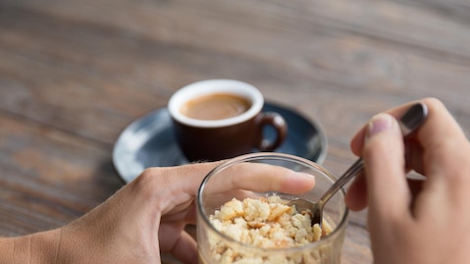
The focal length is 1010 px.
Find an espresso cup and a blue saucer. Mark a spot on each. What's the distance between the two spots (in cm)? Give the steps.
Espresso cup: at (223, 120), depth ≈ 66.2 cm
Blue saucer: at (166, 150), depth ≈ 68.9 cm
Gap in the image plane ≈ 4.4 cm
Depth gap = 68.9 - 66.2 = 2.7 cm
Total distance = √(gap in the image plane² + depth gap²) = √(4.4² + 2.7²) = 5.2 cm
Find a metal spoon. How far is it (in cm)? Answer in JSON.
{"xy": [358, 166], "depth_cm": 48.3}
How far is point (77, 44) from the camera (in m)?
0.826
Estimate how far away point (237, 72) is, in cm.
78.0
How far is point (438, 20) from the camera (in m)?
0.828
